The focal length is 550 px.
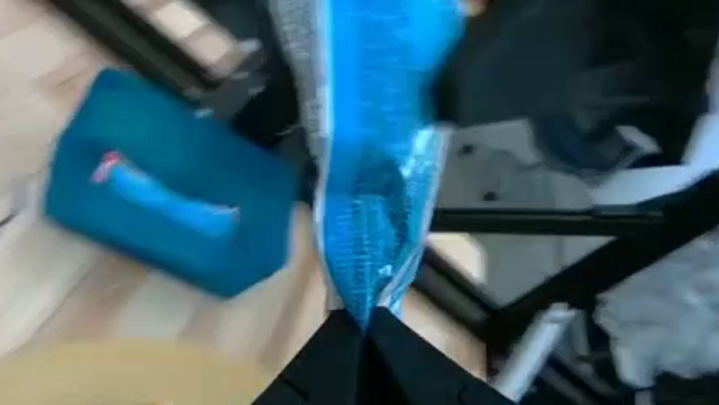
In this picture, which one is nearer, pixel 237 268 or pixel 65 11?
pixel 237 268

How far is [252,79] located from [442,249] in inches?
12.49

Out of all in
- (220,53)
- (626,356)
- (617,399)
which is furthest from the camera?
(626,356)

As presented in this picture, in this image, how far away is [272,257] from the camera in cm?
42.3

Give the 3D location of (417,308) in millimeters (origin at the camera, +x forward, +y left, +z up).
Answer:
(619, -63, -120)

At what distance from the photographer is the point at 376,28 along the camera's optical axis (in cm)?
9.9

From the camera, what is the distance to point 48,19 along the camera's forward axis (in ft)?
1.686

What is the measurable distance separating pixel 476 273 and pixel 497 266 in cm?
5.4

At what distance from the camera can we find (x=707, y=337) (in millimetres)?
2286

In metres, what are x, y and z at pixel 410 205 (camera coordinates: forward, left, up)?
(0.103, -0.009, -0.001)

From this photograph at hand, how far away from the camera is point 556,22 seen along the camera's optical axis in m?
0.112

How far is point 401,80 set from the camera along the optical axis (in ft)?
0.332

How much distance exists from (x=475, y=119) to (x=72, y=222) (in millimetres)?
358

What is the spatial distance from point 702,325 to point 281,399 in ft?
8.888

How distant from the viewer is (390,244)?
0.331 ft

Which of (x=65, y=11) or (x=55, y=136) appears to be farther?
(x=65, y=11)

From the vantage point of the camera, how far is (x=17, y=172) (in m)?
0.390

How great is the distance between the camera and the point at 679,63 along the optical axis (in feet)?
0.448

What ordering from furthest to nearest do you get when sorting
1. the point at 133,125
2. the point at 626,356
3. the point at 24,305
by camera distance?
the point at 626,356 → the point at 133,125 → the point at 24,305

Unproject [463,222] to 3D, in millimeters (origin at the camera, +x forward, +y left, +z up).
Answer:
(579, -105, -21)

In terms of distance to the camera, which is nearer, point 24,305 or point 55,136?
point 24,305

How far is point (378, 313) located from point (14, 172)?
389 millimetres
